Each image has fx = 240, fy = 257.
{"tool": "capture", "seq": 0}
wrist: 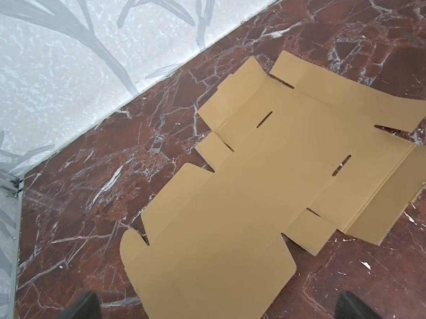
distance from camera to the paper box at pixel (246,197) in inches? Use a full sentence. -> In camera coordinates, the paper box at pixel (246,197) has a depth of 14.5 in.
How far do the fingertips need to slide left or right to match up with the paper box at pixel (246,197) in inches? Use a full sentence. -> Measured sideways from the fingers, the position of the paper box at pixel (246,197) is 1.9 in to the right.
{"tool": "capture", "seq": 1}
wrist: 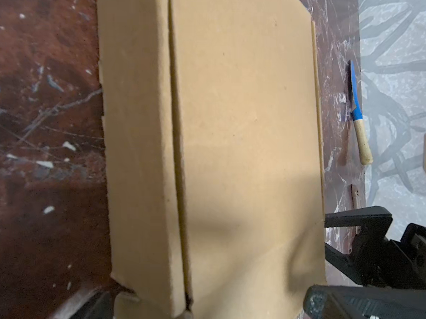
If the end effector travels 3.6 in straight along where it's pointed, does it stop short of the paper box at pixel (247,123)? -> Nope
